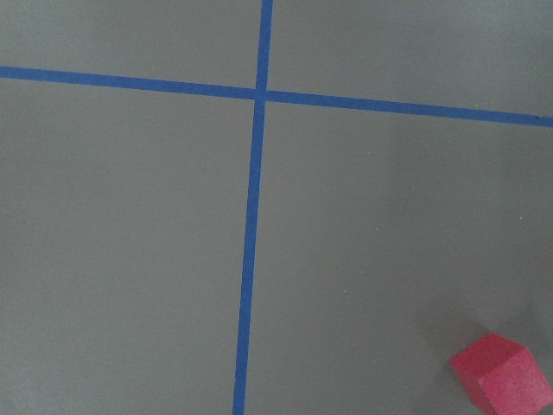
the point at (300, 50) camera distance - 14.2 inches.
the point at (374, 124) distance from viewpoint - 14.4 inches.
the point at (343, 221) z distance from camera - 14.2 inches.
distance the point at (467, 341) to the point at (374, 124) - 8.5 inches.
